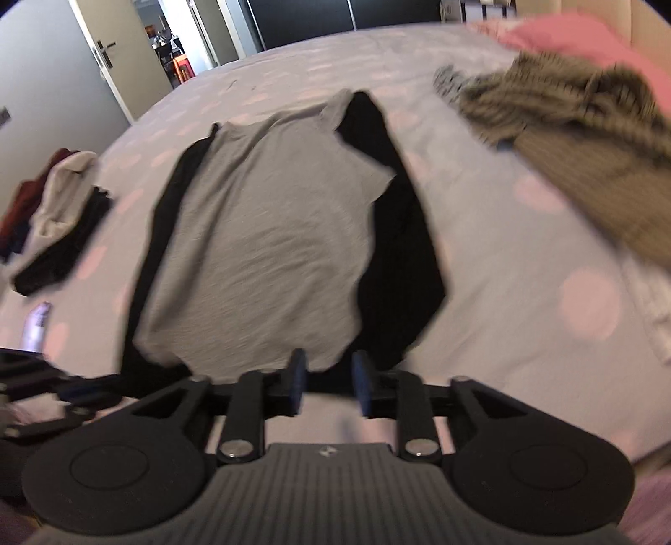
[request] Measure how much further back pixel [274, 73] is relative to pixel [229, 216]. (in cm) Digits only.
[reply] 47.3
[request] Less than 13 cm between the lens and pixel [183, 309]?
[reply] Nope.
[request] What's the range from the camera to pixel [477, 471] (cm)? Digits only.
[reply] 4.7
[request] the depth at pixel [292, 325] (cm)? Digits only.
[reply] 25.6
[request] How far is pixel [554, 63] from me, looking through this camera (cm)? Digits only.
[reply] 28.2
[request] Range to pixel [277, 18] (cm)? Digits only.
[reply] 175.9
